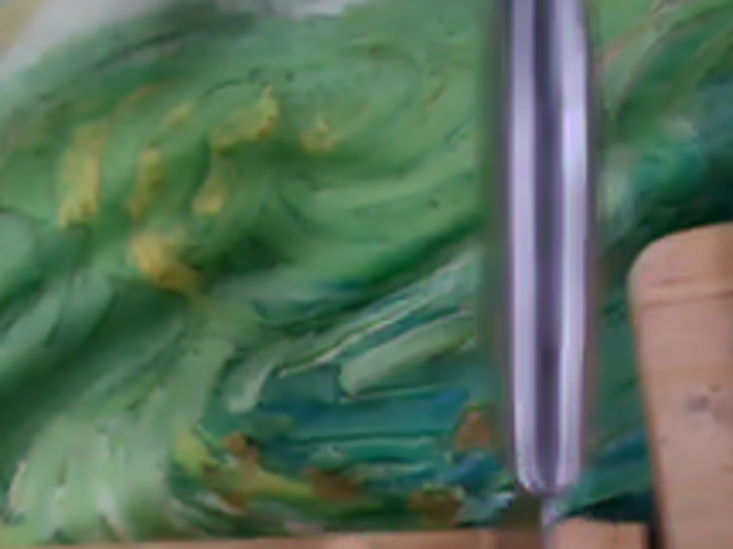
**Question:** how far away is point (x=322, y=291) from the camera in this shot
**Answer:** Around 15.6 inches

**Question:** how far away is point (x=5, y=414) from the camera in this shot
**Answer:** Around 15.9 inches

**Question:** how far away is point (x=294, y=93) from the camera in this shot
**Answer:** Around 16.2 inches

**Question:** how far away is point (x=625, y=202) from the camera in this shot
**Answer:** Around 15.0 inches

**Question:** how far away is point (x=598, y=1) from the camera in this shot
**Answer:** Around 15.8 inches

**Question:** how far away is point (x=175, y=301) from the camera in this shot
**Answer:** Around 15.8 inches

